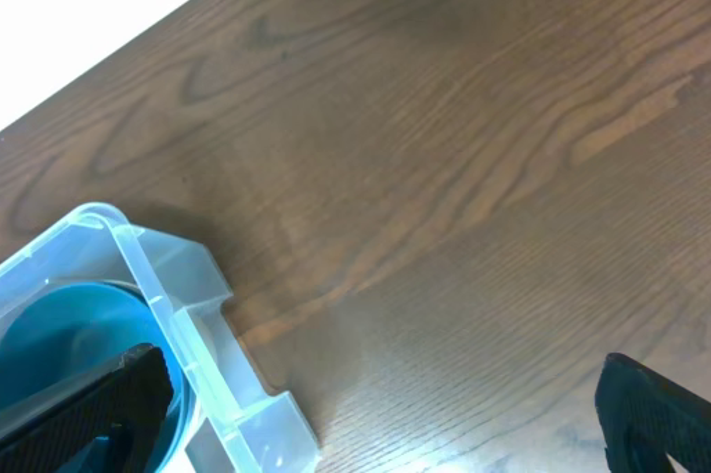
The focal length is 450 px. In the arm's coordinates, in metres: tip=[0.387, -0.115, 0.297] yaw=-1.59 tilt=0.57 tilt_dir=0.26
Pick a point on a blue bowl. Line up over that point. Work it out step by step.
Blue bowl: pixel (90, 320)
Spot straight below the gripper: (439, 303)
Gap right in the image ≈ -0.300 m
Gap up in the image ≈ -0.017 m
Image right, in the arm's axes = (cos(yaw), sin(yaw)) = (cos(-1.59), sin(-1.59)) = (-0.019, -1.000)
Image up, in the arm's axes = (-sin(yaw), cos(yaw)) = (1.000, -0.019)
Move = gap right · image right + gap up · image up = -0.300 · (-0.019, -1.000) + (-0.017) · (1.000, -0.019) = (-0.011, 0.300) m
Goal = tip + move = (0.387, -0.115) + (-0.011, 0.300) = (0.376, 0.185) m
Length of the move = √((-0.011)² + 0.300²) = 0.300 m
Lined up to begin with (within 0.02 m)? 0.300 ≥ 0.02, so no
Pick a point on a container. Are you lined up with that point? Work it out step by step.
Container: pixel (93, 249)
Spot straight below the gripper: (439, 303)
Gap right in the image ≈ -0.266 m
Gap up in the image ≈ 0.042 m
Image right, in the arm's axes = (cos(yaw), sin(yaw)) = (cos(-1.59), sin(-1.59)) = (-0.019, -1.000)
Image up, in the arm's axes = (-sin(yaw), cos(yaw)) = (1.000, -0.019)
Move = gap right · image right + gap up · image up = -0.266 · (-0.019, -1.000) + 0.042 · (1.000, -0.019) = (0.047, 0.265) m
Goal = tip + move = (0.387, -0.115) + (0.047, 0.265) = (0.434, 0.150) m
Length of the move = √(0.047² + 0.265²) = 0.269 m
Lined up (within 0.02 m)? 0.269 ≥ 0.02, so no
